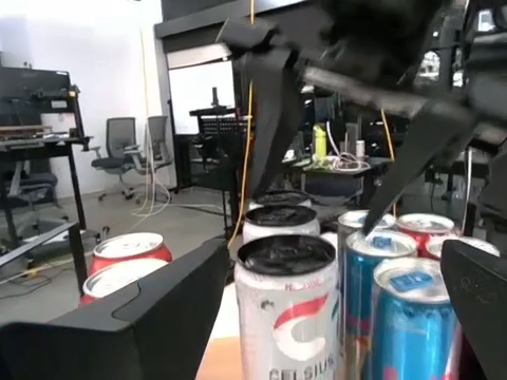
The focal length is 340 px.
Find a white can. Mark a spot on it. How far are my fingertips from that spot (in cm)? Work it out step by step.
Where the fingertips would meet: at (332, 253), depth ~ 11.0 cm
White can: at (287, 301), depth ~ 16.7 cm
Forward = object depth - fingertip depth = 16.7 - 11.0 = 5.7 cm
Right of the fingertips ~ -1.7 cm
Down from the fingertips ~ 3.4 cm
Total distance = sqrt(forward**2 + right**2 + down**2) = sqrt(5.7**2 + (-1.7)**2 + 3.4**2) = 6.9 cm
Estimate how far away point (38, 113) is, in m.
2.477
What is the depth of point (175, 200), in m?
4.134
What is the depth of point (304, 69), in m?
0.213
